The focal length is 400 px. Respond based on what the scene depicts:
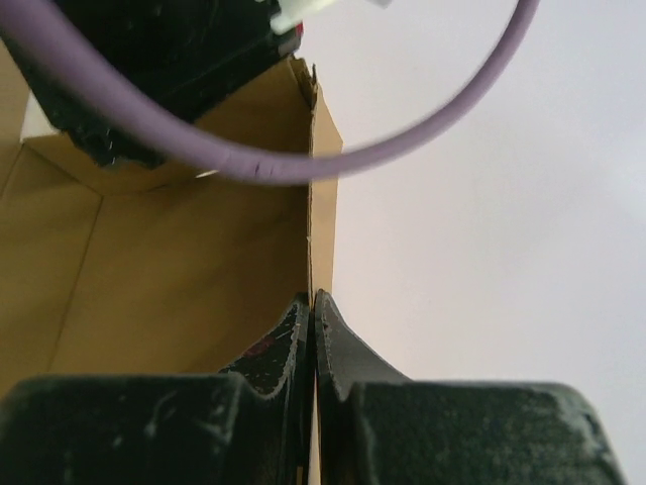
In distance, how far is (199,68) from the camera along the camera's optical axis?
0.13m

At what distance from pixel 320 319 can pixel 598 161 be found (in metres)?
0.48

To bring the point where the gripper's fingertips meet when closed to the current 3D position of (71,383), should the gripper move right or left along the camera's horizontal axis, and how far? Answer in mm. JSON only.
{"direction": "left", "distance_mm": 18}

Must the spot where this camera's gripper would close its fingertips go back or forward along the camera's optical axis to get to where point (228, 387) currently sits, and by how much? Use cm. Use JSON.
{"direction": "back", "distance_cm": 11.6}

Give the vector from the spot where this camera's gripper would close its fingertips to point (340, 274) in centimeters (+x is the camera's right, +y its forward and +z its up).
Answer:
(3.1, 46.7, -2.4)

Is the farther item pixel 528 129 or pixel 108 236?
pixel 528 129

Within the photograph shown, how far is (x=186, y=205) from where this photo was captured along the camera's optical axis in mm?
246

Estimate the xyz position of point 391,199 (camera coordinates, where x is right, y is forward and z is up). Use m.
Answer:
(0.094, 0.548, 0.064)

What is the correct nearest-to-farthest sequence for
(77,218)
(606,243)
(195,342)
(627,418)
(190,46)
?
1. (190,46)
2. (195,342)
3. (77,218)
4. (606,243)
5. (627,418)

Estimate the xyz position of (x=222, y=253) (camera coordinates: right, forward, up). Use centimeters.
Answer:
(-5.8, 23.1, -0.4)

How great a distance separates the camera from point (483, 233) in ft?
1.71

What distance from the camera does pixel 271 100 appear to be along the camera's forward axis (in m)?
0.19

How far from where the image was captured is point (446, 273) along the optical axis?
1.824 ft

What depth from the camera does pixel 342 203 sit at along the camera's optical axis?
574 mm

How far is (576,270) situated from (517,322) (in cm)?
10.4

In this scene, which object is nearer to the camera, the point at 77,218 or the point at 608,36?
the point at 77,218

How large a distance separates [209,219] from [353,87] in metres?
0.35

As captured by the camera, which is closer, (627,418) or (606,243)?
(606,243)

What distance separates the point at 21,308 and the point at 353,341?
0.725ft

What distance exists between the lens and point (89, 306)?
0.24 meters

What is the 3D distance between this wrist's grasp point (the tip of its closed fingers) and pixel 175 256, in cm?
12.3

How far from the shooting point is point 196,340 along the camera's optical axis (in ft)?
0.71

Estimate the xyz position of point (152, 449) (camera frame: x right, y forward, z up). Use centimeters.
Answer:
(-1.3, 3.0, -1.6)

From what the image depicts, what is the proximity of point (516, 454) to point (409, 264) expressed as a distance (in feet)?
1.81

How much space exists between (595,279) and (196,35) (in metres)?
0.54

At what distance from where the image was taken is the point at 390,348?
63.1cm

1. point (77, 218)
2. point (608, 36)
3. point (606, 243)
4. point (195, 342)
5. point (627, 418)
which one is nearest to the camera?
point (195, 342)
